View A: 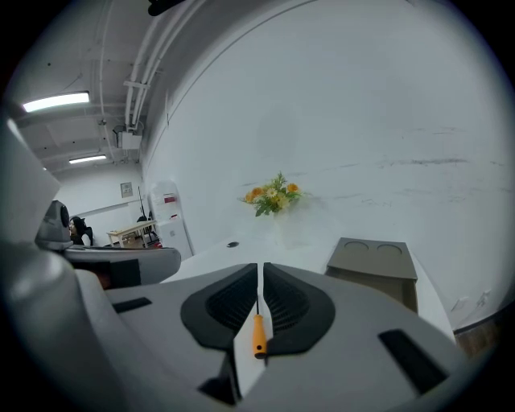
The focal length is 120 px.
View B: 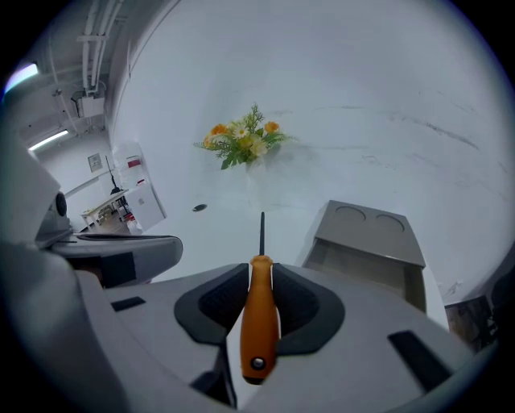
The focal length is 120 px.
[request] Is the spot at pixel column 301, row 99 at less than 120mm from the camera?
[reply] no
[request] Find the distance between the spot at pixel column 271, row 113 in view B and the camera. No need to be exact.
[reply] 305mm
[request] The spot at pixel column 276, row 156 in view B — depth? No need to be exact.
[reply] 364mm
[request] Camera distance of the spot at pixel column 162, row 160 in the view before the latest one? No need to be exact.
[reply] 1444mm
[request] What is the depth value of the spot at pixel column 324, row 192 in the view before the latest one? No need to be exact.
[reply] 416mm
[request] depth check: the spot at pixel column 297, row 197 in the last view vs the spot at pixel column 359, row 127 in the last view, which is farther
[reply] the spot at pixel column 297, row 197 in the last view
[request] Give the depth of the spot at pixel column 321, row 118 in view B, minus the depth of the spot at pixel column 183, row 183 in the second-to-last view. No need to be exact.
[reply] -835mm
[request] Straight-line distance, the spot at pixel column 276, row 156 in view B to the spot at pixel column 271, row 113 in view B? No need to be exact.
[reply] 131mm
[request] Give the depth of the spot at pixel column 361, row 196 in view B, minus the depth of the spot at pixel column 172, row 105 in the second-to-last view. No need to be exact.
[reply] -762mm
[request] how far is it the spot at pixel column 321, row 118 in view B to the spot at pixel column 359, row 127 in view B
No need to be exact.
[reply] 98mm
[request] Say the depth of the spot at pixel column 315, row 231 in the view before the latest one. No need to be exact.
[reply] 459mm
